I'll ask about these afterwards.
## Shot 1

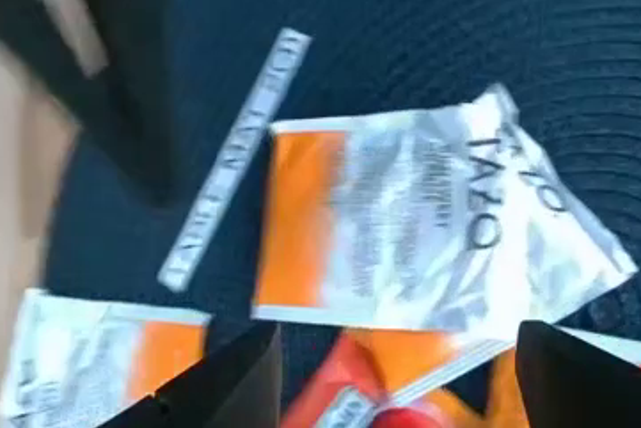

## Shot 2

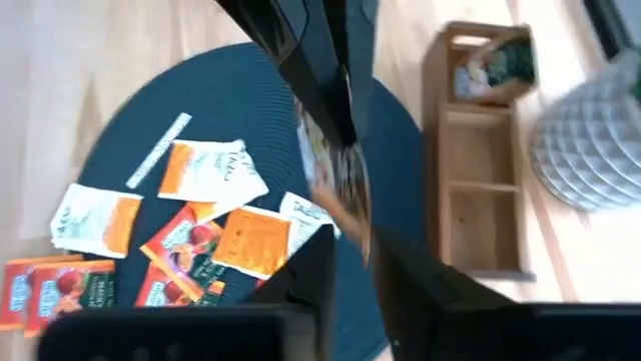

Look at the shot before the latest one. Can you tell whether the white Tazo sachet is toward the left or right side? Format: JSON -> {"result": "right"}
